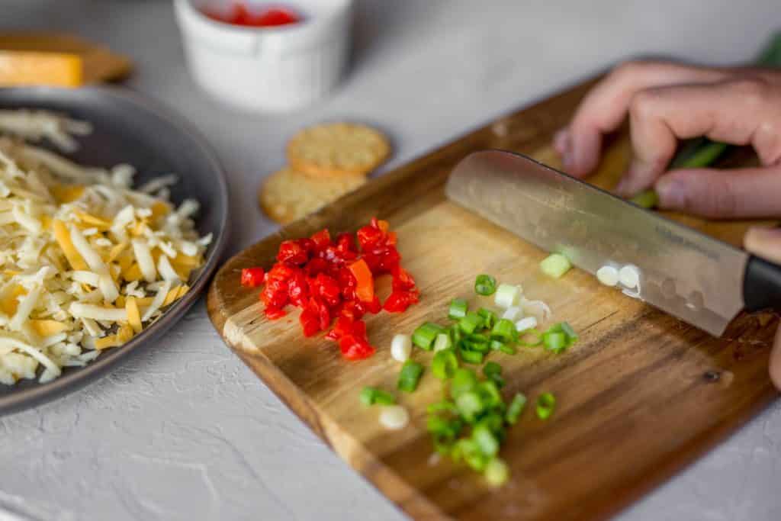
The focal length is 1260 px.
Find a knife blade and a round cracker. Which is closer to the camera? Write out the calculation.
Knife blade: at (607, 234), depth ≈ 48.6 cm
Round cracker: at (301, 193), depth ≈ 56.3 cm
Compare the depths: 48.6 < 56.3
Closer: knife blade
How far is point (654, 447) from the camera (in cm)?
44.0
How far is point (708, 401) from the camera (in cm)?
45.5
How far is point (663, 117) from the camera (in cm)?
52.5
